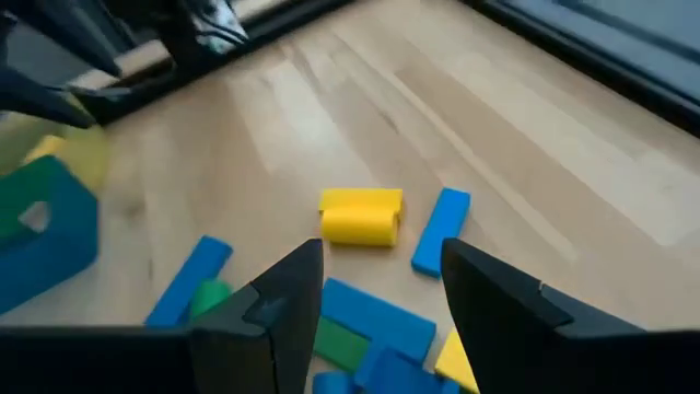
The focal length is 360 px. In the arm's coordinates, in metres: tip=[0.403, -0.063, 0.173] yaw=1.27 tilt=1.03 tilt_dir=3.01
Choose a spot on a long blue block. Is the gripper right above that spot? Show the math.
Long blue block: at (212, 251)
Going straight down, the gripper lands at: (429, 371)
Offset right in the image ≈ -0.186 m
Offset up in the image ≈ 0.110 m
Image right, in the arm's axes = (cos(yaw), sin(yaw)) = (cos(1.27), sin(1.27)) = (0.296, 0.955)
Image up, in the arm's axes = (-sin(yaw), cos(yaw)) = (-0.955, 0.296)
Move = offset right · image right + offset up · image up = -0.186 · (0.296, 0.955) + 0.110 · (-0.955, 0.296) = (-0.160, -0.145) m
Goal = tip + move = (0.403, -0.063) + (-0.160, -0.145) = (0.243, -0.208) m
Length of the move = √((-0.160)² + (-0.145)²) = 0.216 m
Lined up (within 0.02 m)? 0.216 ≥ 0.02, so no
